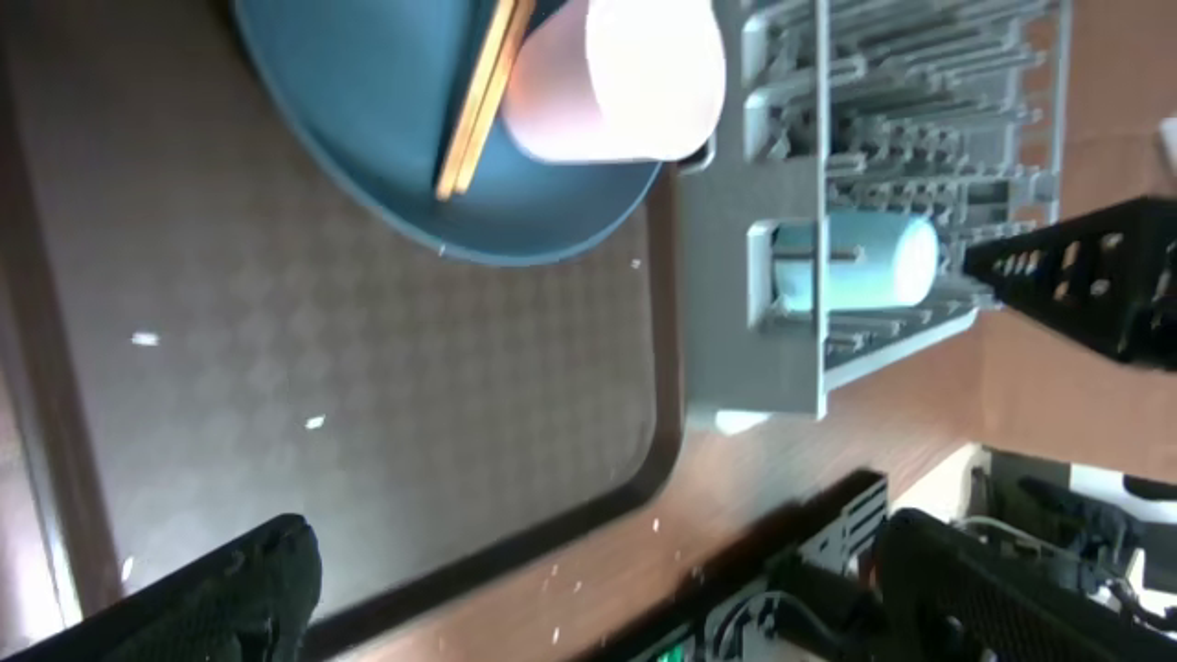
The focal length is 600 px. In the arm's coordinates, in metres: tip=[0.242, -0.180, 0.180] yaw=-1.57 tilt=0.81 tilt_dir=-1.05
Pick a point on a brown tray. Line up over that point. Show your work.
Brown tray: at (267, 366)
Where the gripper would land: (270, 383)
Error right in the image: about -0.001 m
Error up in the image: about 0.007 m
Image right, in the arm's axes = (cos(yaw), sin(yaw)) = (cos(-1.57), sin(-1.57)) = (0.001, -1.000)
Image up, in the arm's axes = (-sin(yaw), cos(yaw)) = (1.000, 0.001)
Move = error right * image right + error up * image up = -0.001 * (0.001, -1.000) + 0.007 * (1.000, 0.001) = (0.007, 0.001) m
Goal = tip + move = (0.242, -0.180) + (0.007, 0.001) = (0.249, -0.179) m
Distance to move = sqrt(0.007^2 + 0.001^2) = 0.007 m
Lined up before moving (within 0.02 m)? 0.007 < 0.02, so yes
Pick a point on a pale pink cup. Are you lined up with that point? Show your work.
Pale pink cup: at (618, 74)
Where the gripper would land: (270, 383)
Error right in the image: about 0.100 m
Error up in the image: about 0.119 m
Image right, in the arm's axes = (cos(yaw), sin(yaw)) = (cos(-1.57), sin(-1.57)) = (0.001, -1.000)
Image up, in the arm's axes = (-sin(yaw), cos(yaw)) = (1.000, 0.001)
Move = error right * image right + error up * image up = 0.100 * (0.001, -1.000) + 0.119 * (1.000, 0.001) = (0.119, -0.100) m
Goal = tip + move = (0.242, -0.180) + (0.119, -0.100) = (0.361, -0.280) m
Distance to move = sqrt(0.119^2 + (-0.100)^2) = 0.155 m
Lined up (within 0.02 m)? 0.155 >= 0.02, so no
